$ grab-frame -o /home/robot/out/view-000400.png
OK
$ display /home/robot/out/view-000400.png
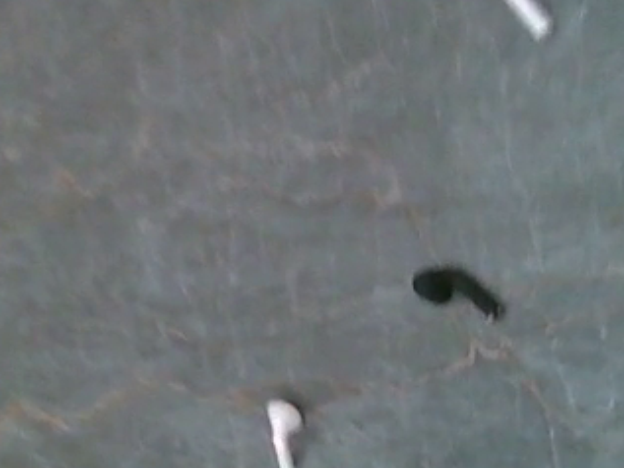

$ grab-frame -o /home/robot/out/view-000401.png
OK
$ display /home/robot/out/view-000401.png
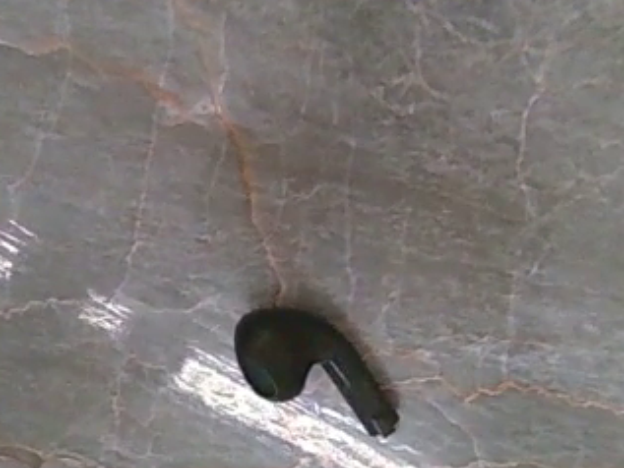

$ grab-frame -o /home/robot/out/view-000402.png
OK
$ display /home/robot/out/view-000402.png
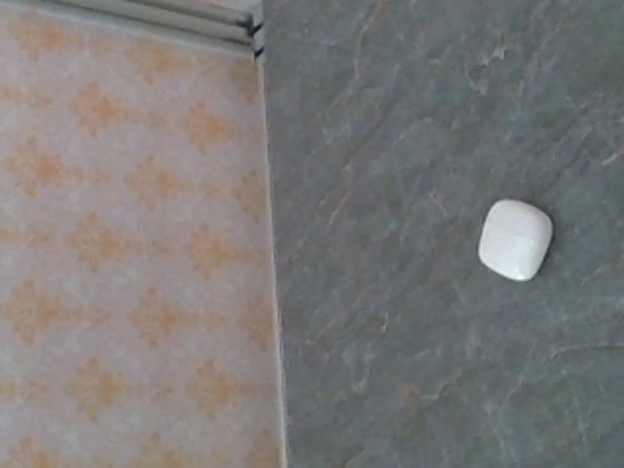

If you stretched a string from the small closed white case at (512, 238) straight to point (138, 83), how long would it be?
48.4 cm.
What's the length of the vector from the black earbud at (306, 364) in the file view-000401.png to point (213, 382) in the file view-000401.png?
2.0 cm.
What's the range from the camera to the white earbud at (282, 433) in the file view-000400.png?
33.1 cm.
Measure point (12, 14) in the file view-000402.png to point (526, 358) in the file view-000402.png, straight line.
59.0 cm.
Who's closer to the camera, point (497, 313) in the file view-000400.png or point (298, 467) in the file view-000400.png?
Point (497, 313) in the file view-000400.png.
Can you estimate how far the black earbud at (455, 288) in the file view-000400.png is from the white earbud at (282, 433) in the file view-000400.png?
10.3 cm.
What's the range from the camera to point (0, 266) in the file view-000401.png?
13.5 cm.
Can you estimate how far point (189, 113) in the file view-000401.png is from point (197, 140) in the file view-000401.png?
0.5 cm.
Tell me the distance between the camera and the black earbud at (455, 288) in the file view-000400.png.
28.7 cm.
